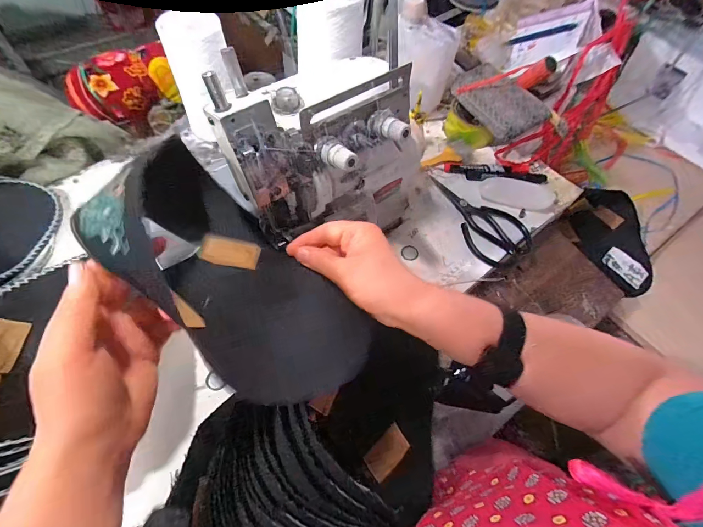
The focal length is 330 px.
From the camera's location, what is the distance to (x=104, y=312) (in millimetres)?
243

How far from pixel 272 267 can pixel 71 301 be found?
169 mm

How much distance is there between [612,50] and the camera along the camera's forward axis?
53.4 cm

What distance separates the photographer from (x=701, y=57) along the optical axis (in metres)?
0.67

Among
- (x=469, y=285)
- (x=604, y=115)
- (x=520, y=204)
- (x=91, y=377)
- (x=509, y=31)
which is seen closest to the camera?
(x=91, y=377)

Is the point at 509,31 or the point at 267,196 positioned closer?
the point at 267,196

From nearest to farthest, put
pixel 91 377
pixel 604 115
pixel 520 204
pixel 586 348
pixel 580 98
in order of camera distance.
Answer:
1. pixel 91 377
2. pixel 586 348
3. pixel 520 204
4. pixel 580 98
5. pixel 604 115

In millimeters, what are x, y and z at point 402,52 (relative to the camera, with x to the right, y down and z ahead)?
(82, -339, 537)

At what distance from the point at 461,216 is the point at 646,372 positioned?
304 millimetres

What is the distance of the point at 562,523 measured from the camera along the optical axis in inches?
7.50

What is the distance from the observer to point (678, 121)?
72.9 centimetres

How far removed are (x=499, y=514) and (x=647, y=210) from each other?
67.0 cm

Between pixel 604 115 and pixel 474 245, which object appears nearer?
pixel 474 245

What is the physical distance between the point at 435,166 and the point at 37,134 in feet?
1.93

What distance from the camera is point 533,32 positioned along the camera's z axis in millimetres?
607

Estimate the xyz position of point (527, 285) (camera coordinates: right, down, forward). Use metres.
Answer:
(0.281, 0.036, 0.535)

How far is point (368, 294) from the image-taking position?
0.30 meters

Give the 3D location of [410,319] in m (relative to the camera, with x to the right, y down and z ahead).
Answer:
(0.053, 0.051, 0.301)

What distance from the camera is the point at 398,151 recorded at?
0.39 m

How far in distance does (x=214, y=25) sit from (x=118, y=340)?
1.367 feet

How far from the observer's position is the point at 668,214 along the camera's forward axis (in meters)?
0.63

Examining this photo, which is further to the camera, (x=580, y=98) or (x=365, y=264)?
(x=580, y=98)

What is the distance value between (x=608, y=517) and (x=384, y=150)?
348 mm
